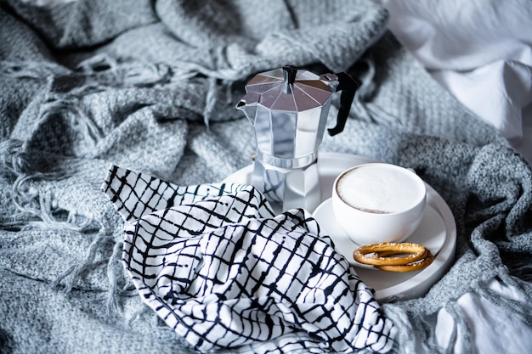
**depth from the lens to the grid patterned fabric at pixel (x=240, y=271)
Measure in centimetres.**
About 100.1cm.

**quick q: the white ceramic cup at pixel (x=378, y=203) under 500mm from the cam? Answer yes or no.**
No.

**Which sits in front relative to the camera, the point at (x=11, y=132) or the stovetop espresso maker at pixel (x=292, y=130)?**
The stovetop espresso maker at pixel (x=292, y=130).

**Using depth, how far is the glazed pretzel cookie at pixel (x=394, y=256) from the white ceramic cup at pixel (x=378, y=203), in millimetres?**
About 66mm.

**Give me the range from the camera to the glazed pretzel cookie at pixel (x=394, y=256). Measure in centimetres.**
About 104.3cm.

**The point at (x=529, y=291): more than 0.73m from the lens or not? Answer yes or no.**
Yes.

